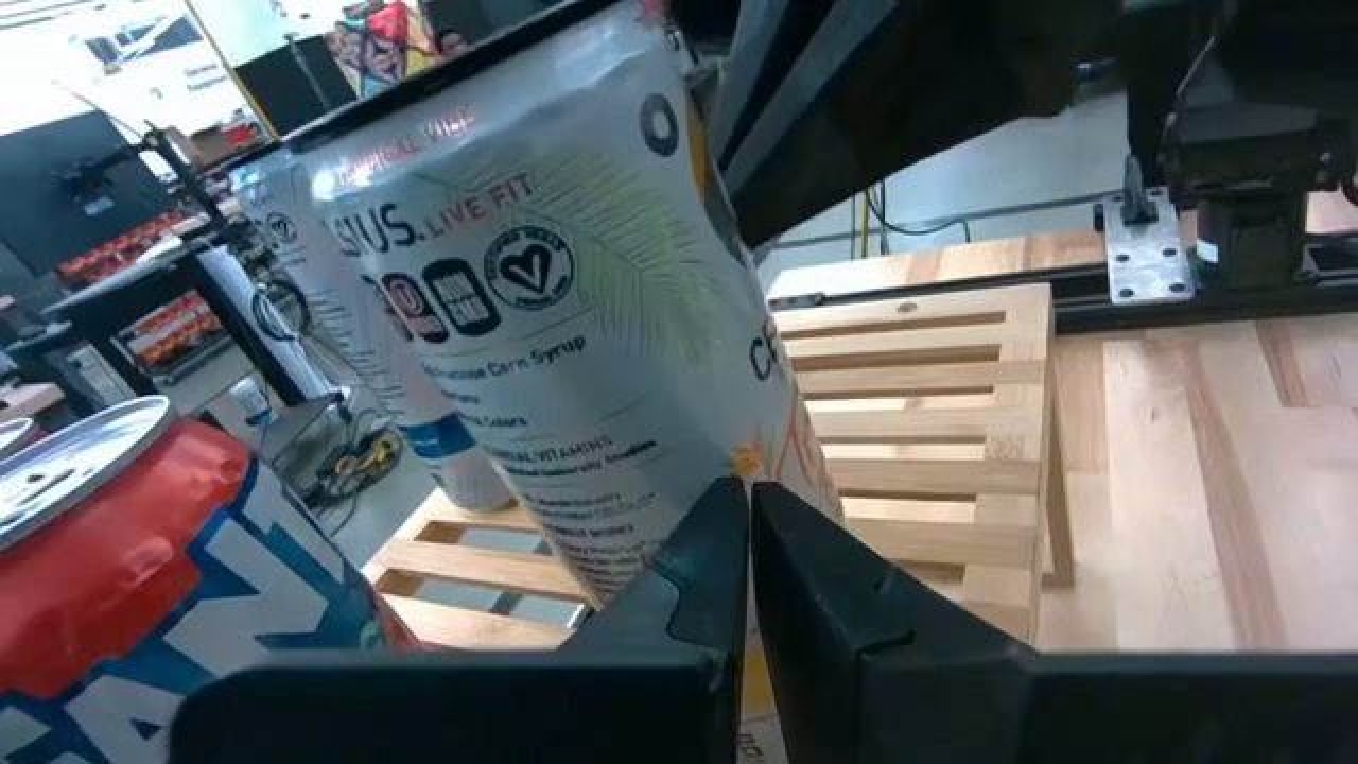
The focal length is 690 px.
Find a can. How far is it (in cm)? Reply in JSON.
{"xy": [270, 187], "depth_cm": 21.5}
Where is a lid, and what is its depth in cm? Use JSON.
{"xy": [58, 470], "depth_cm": 11.8}
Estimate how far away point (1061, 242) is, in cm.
62.0
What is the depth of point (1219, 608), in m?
0.317
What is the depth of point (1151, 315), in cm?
48.5
